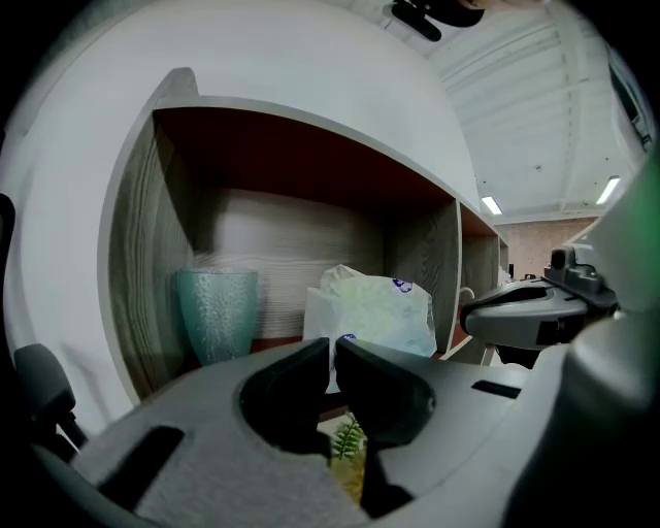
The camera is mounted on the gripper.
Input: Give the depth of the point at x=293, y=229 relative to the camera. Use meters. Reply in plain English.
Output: The scene depth at the point at x=293, y=229 is 0.210 m.
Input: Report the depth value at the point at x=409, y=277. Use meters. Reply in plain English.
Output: The distance from the camera to the point at x=409, y=277 is 0.226 m.
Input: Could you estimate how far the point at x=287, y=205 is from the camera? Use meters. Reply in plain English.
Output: From the lens, the point at x=287, y=205 is about 0.205 m away.
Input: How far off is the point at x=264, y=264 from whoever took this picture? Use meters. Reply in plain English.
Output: The scene depth at the point at x=264, y=264 is 0.196 m.
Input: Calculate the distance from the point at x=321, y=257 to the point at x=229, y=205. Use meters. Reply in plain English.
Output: A string stretched from the point at x=321, y=257 to the point at x=229, y=205 would measure 0.144 m.
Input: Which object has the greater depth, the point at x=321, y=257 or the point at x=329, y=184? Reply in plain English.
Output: Looking at the point at x=321, y=257 and the point at x=329, y=184, the one further back is the point at x=321, y=257.
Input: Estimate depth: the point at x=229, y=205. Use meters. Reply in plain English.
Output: The point at x=229, y=205 is at a depth of 0.173 m.
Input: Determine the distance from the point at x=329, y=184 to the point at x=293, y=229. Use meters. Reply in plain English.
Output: In the real scene, the point at x=329, y=184 and the point at x=293, y=229 are separated by 0.079 m, point to point.
